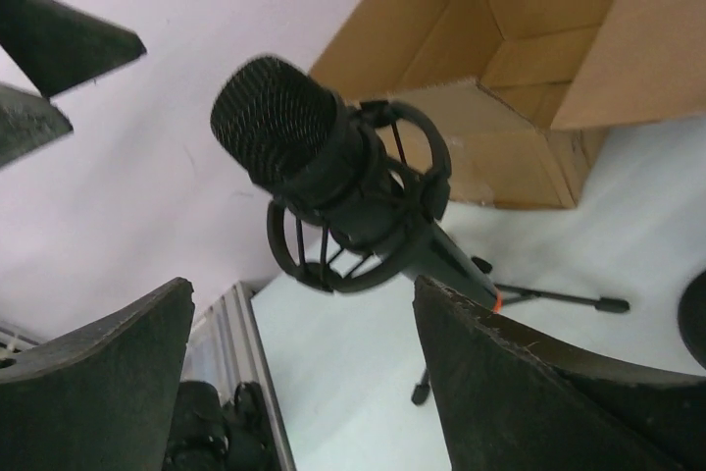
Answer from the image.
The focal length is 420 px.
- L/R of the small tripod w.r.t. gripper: right
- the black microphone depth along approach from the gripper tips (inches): 1.9
